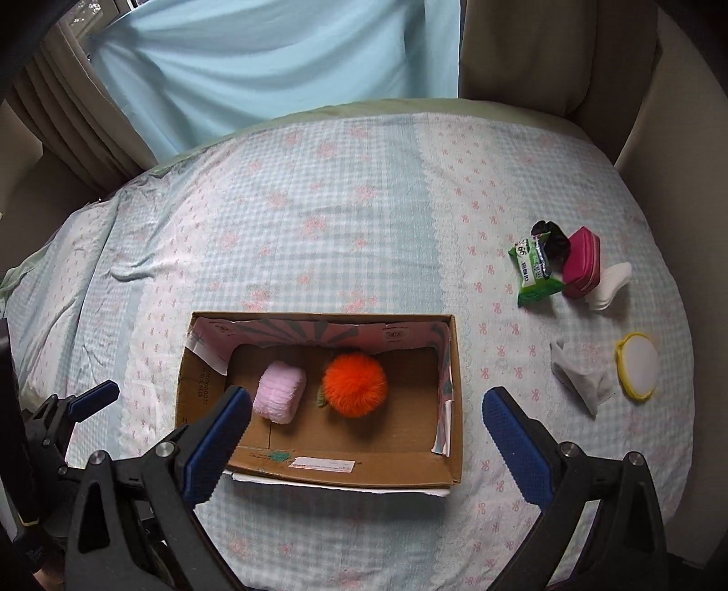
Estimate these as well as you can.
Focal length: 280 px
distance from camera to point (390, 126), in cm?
Around 53.1 cm
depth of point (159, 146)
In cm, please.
Around 80.6 cm
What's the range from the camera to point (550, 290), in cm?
Around 32.1 cm
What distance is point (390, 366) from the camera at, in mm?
Around 352 mm
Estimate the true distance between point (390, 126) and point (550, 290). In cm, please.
Around 48.5 cm
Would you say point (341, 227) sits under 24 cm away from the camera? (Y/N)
N
